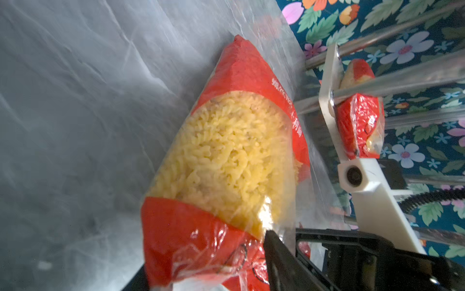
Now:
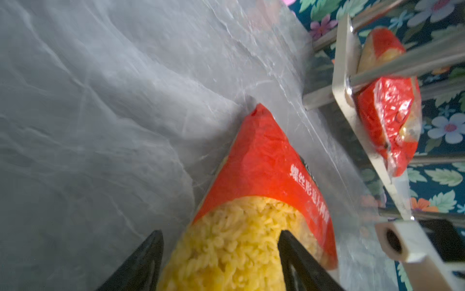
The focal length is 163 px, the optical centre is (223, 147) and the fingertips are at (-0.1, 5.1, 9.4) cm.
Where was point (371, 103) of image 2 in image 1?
[347, 114]
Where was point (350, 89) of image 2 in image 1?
[332, 101]
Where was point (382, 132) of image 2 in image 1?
[354, 139]
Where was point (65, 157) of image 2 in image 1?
[109, 95]
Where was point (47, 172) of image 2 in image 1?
[95, 103]
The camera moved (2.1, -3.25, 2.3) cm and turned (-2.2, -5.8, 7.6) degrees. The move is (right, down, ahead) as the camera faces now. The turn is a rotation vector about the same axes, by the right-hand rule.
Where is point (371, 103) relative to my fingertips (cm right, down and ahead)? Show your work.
In image 1: (347, 114)
Lens distortion: small
Corrected for the turn = (347, 114) rotated by (2.2, 5.8, -7.6) degrees = (370, 85)
Parallax in y = 85 - 103 = -18 px
Pixels from centre = 85 - 147 = -62 px
Depth = (focal length × move down - pixels from centre × move ahead) / parallax = (163 × (-3.25) - (-62) × 2.3) / (-18) = (-529.75 - (-142.6)) / (-18) = -387.15 / (-18) = 21.5 cm
Right of the camera ≈ 19.7 cm
Down from the camera ≈ -5.5 cm
Offset = (right, down, depth) - fingertips = (19.7, -5.5, 21.5) - (-0.1, 5.1, 9.4) = (19.8, -10.6, 12.1) cm
If I closed now, would that point be between the fingertips? no
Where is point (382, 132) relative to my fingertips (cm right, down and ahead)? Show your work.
In image 1: (354, 139)
Lens distortion: small
Corrected for the turn = (354, 139) rotated by (2.2, 5.8, -7.6) degrees = (381, 112)
Parallax in y = 112 - 132 = -20 px
Pixels from centre = 112 - 147 = -35 px
Depth = (focal length × move down - pixels from centre × move ahead) / parallax = (163 × (-3.25) - (-35) × 2.3) / (-20) = (-529.75 - (-80.5)) / (-20) = -449.25 / (-20) = 22.5 cm
Right of the camera ≈ 22.2 cm
Down from the camera ≈ -2.0 cm
Offset = (right, down, depth) - fingertips = (22.2, -2.0, 22.5) - (-0.1, 5.1, 9.4) = (22.3, -7.1, 13.1) cm
If I closed now, would that point be between the fingertips? no
